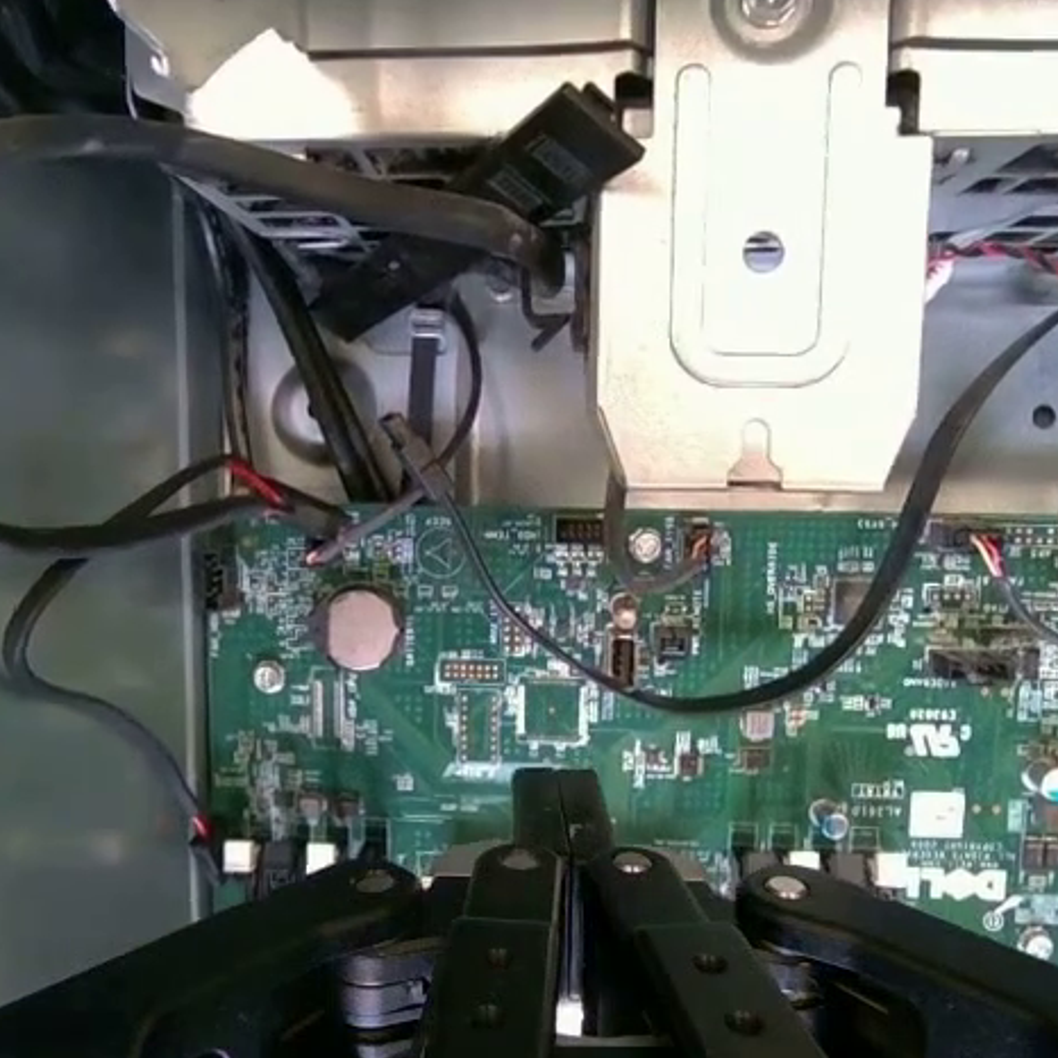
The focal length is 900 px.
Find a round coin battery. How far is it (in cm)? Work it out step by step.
Position in the image: (359, 627)
Edges: (312, 626), (405, 626)
Apparent span = 405 - 312 = 93 px
True span: about 2.3 cm
Distance = focal length * true span / apparent span = 900 * 2.3 / 93 = 22.3 cm
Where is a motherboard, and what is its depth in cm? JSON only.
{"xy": [720, 777], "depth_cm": 22.4}
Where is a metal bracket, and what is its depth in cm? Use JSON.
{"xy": [761, 266], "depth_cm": 13.3}
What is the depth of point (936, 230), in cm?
18.6
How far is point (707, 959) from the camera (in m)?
0.086
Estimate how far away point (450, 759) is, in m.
0.228
